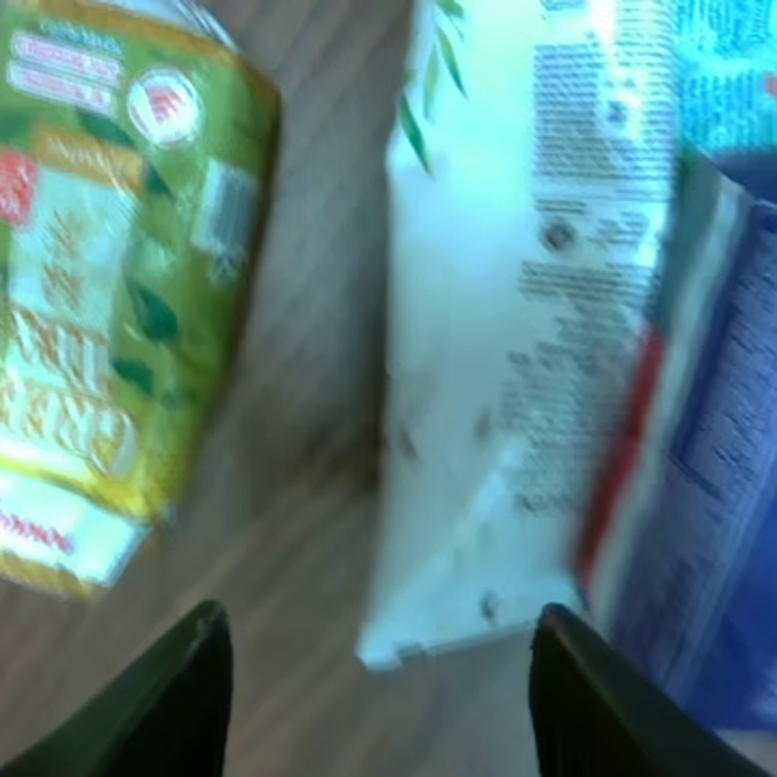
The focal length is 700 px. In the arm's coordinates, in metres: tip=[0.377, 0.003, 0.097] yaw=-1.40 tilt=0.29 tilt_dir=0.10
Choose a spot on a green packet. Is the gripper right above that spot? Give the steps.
Green packet: pixel (89, 279)
Where the gripper would land: (373, 494)
Gap right in the image ≈ -0.064 m
Gap up in the image ≈ 0.050 m
Image right, in the arm's axes = (cos(yaw), sin(yaw)) = (cos(-1.40), sin(-1.40)) = (0.170, -0.985)
Image up, in the arm's axes = (-sin(yaw), cos(yaw)) = (0.985, 0.170)
Move = gap right × image right + gap up × image up = -0.064 × (0.170, -0.985) + 0.050 × (0.985, 0.170) = (0.038, 0.072) m
Target = tip + move = (0.377, 0.003) + (0.038, 0.072) = (0.415, 0.075) m
Length of the move = √(0.038² + 0.072²) = 0.081 m
Lined up (within 0.02 m)? 0.081 ≥ 0.02, so no
